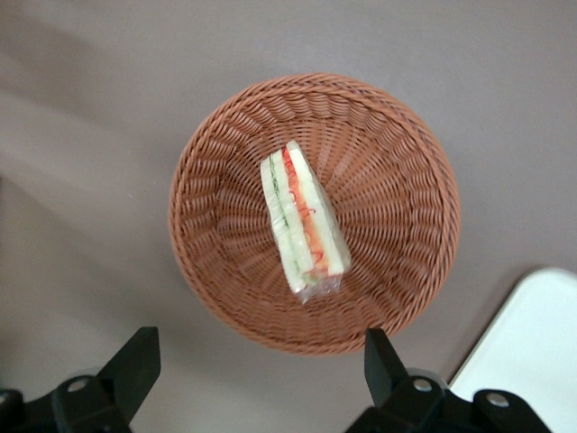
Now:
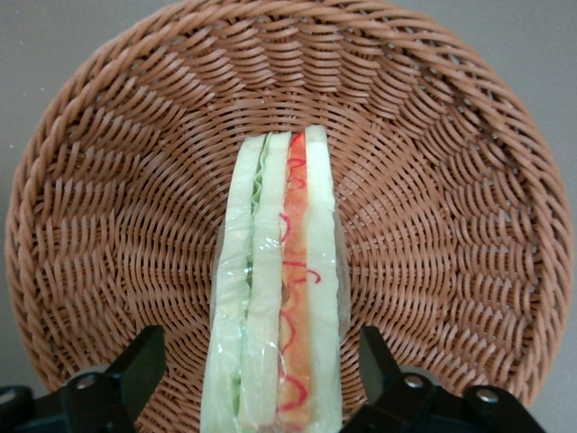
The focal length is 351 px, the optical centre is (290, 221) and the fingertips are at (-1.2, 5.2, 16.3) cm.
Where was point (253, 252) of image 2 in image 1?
[284, 212]
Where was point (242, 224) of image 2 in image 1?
[275, 202]
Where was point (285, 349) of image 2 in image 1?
[310, 243]
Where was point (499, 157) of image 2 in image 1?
[400, 129]
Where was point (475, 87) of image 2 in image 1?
[376, 102]
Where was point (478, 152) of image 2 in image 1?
[389, 129]
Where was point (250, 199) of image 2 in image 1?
[274, 191]
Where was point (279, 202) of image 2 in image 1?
[286, 186]
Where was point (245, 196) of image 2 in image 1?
[271, 190]
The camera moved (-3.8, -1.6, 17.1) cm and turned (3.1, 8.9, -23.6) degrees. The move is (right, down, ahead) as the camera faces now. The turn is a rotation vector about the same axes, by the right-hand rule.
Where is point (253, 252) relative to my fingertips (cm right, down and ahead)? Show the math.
Match in image 1: (284, 212)
Lens distortion: small
With the camera's turn undone = (284, 212) rotated by (-3.1, -8.9, 23.6) degrees = (231, 218)
Disparity in y = 218 - 252 = -34 px
Pixels from centre = 218 - 221 = -3 px
Depth = (focal length · move down - pixels from centre · move ahead) / disparity = (351 · (-1.6) - (-3) · 17.1) / (-34) = (-561.6 - (-51.3)) / (-34) = -510.3 / (-34) = 15.0 cm
Right of the camera = (x - centre x) · depth / focal length = (253 - 290) · 15.0 / 351 = -1.6 cm
Down from the camera = (y - centre y) · depth / focal length = (252 - 221) · 15.0 / 351 = 1.3 cm
From the fingertips = (right, down, depth) - fingertips = (-1.6, 1.3, 15.0) - (-1.2, 5.2, 16.3) = (-0.4, -3.9, -1.3) cm
Would the fingertips close on that exact spot? no
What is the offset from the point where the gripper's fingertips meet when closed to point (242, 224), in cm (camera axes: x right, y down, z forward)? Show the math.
Match in image 1: (275, 202)
Lens distortion: small
With the camera's turn undone = (275, 202) rotated by (-3.1, -8.9, 23.6) degrees = (226, 205)
Disparity in y = 205 - 224 = -19 px
Pixels from centre = 205 - 221 = -16 px
Depth = (focal length · move down - pixels from centre · move ahead) / disparity = (351 · (-1.6) - (-16) · 17.1) / (-19) = (-561.6 - (-273.6)) / (-19) = -288 / (-19) = 15.2 cm
Right of the camera = (x - centre x) · depth / focal length = (242 - 290) · 15.2 / 351 = -2.1 cm
Down from the camera = (y - centre y) · depth / focal length = (224 - 221) · 15.2 / 351 = 0.1 cm
From the fingertips = (right, down, depth) - fingertips = (-2.1, 0.1, 15.2) - (-1.2, 5.2, 16.3) = (-0.9, -5.1, -1.1) cm
Would the fingertips close on that exact spot? no
